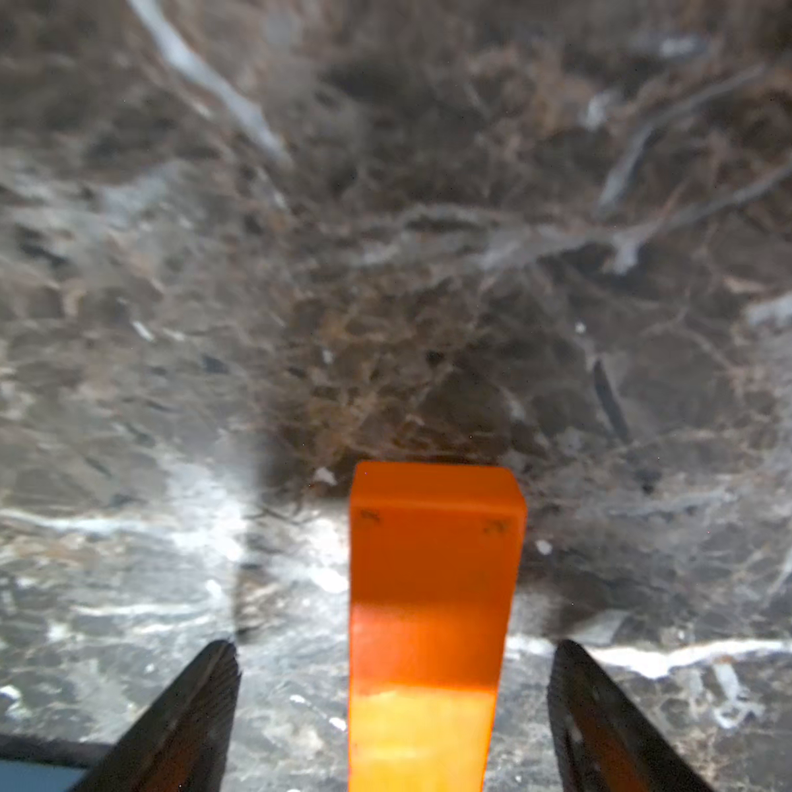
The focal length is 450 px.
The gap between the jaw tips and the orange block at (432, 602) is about 0.026m.
